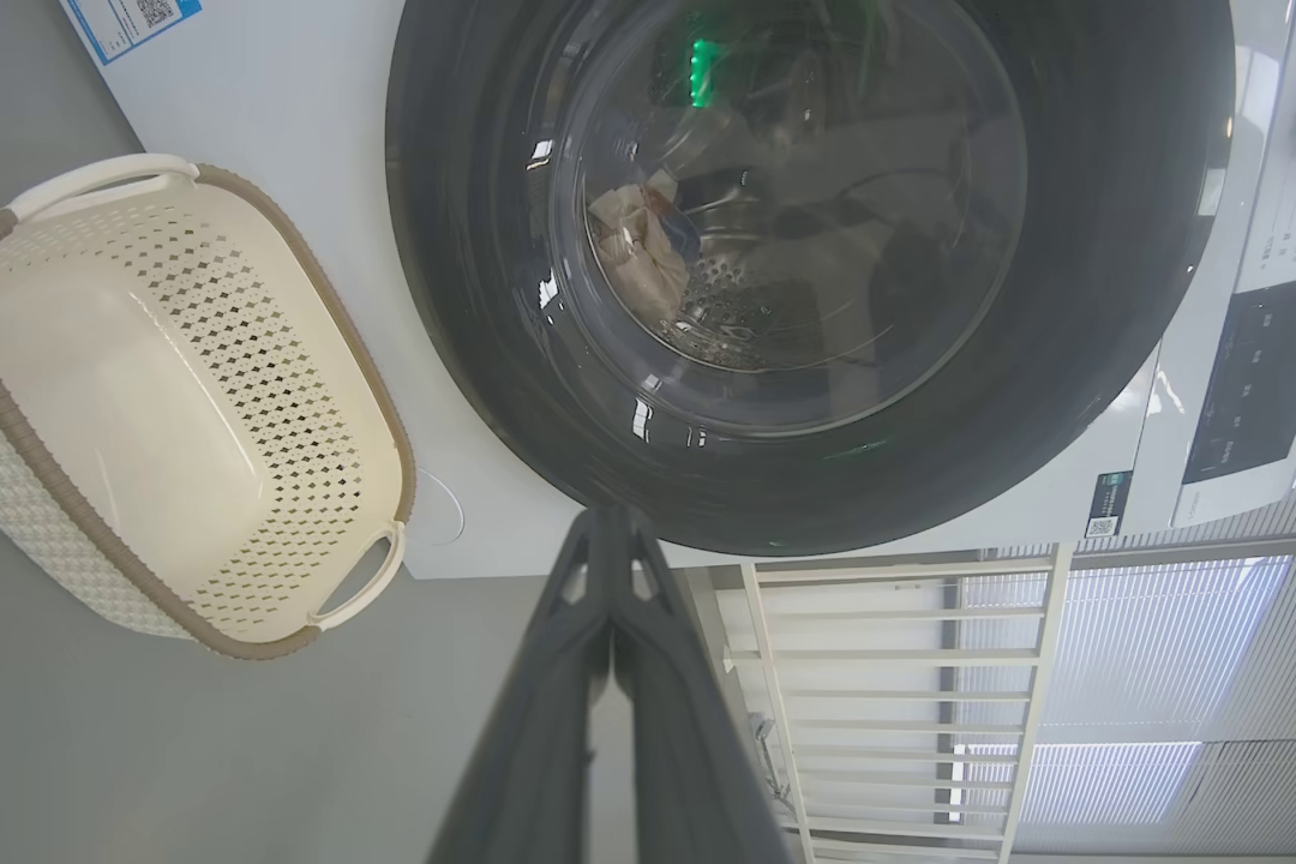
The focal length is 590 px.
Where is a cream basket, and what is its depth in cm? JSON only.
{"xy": [138, 388], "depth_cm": 42.1}
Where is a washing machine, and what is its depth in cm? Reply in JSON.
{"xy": [847, 277], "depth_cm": 41.2}
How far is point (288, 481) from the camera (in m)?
0.495
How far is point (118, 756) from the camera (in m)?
0.363
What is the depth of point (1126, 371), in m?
0.326
